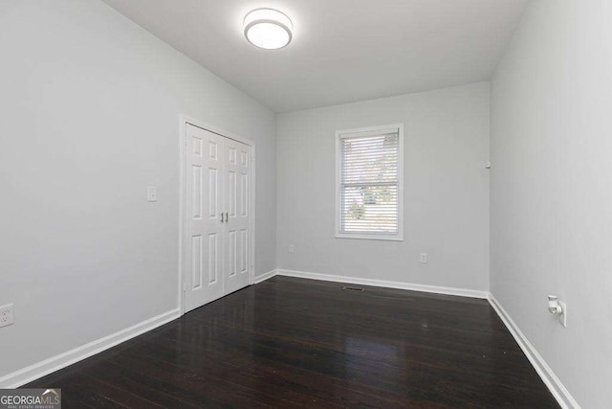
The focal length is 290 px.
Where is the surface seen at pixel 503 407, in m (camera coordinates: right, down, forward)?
(1.09, 1.12, 1.60)

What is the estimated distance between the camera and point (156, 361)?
2.08 metres

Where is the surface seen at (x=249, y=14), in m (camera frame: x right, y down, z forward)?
(-0.46, -1.52, 2.32)

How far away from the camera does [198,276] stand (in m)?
3.18

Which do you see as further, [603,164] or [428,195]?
[428,195]

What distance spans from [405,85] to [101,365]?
4098mm

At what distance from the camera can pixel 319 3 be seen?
86.9 inches

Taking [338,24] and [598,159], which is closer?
[598,159]

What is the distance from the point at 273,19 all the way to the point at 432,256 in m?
3.26

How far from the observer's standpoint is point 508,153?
8.86ft

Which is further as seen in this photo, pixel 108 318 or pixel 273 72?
pixel 273 72

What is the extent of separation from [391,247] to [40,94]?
3.84m

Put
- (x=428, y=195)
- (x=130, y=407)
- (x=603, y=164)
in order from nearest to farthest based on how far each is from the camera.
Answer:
(x=603, y=164), (x=130, y=407), (x=428, y=195)

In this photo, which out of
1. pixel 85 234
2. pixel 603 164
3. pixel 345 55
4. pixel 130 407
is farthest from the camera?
pixel 345 55

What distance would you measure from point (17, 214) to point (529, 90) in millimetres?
3593

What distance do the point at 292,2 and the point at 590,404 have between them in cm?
301

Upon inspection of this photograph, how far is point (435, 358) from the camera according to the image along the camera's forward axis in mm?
2125

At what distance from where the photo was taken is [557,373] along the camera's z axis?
1728 mm

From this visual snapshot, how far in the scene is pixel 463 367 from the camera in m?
2.00

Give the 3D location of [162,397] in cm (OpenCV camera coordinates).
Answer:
(-84, 113, 169)

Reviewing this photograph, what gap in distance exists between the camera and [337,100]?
13.6ft

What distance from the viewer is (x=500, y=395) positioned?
1707 millimetres

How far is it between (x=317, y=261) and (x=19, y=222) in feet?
11.1
